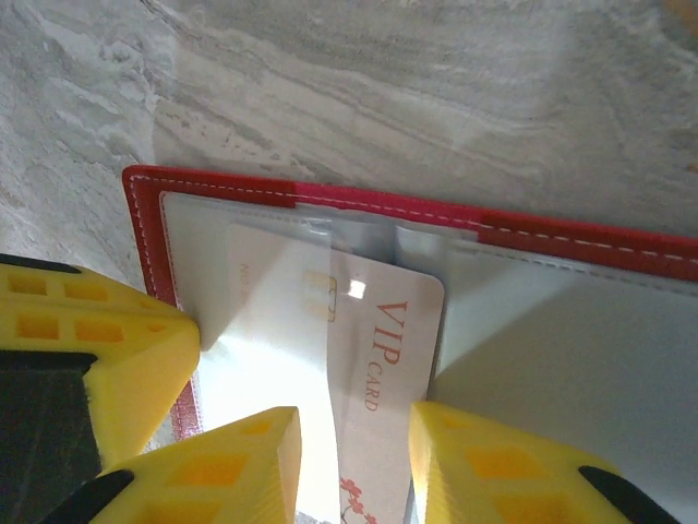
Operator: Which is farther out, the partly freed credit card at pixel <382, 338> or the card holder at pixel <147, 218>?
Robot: the card holder
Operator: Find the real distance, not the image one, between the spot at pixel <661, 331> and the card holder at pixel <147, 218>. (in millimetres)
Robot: about 125 millimetres
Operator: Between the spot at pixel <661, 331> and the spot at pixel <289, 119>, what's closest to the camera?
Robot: the spot at pixel <661, 331>
